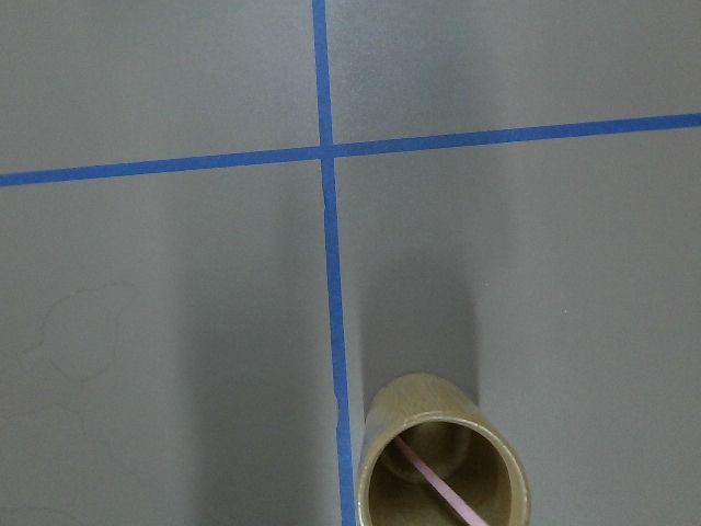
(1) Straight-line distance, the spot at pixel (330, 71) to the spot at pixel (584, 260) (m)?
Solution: around 0.238 m
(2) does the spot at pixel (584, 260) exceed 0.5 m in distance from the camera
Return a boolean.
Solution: false
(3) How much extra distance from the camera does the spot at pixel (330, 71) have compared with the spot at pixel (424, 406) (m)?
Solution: around 0.135 m
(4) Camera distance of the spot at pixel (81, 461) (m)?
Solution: around 0.381 m
